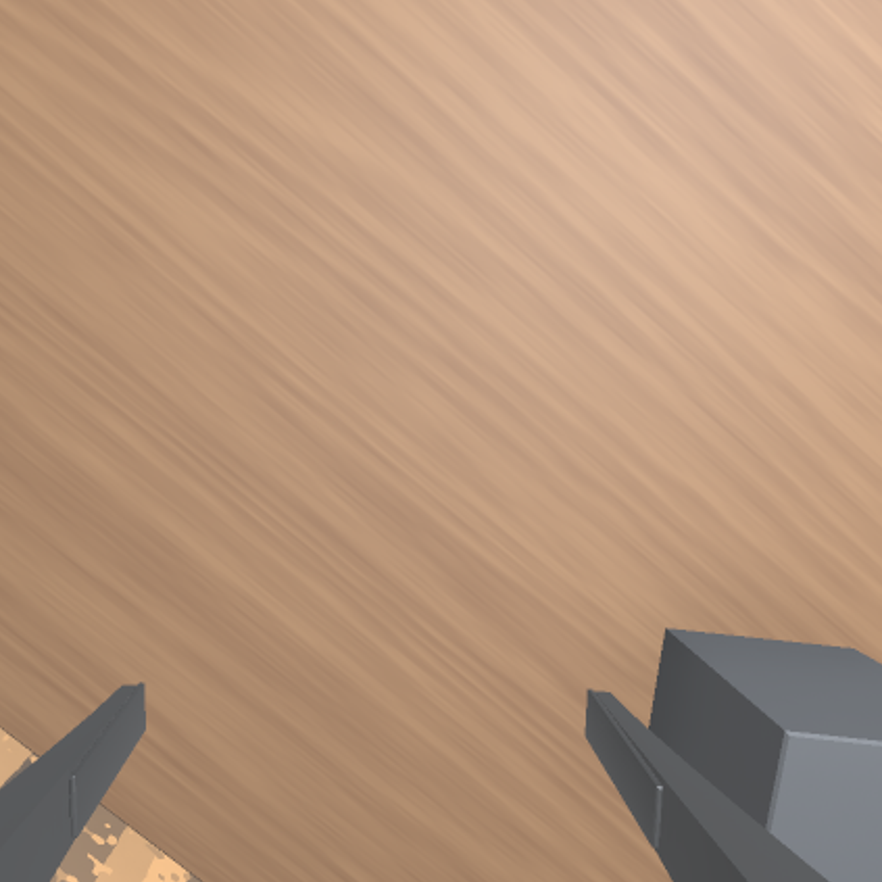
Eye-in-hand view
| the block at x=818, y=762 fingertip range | 11.5 centimetres. |
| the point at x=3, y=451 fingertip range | 16.8 centimetres. |
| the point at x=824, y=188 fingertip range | 22.1 centimetres. |
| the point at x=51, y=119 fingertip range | 21.2 centimetres. |
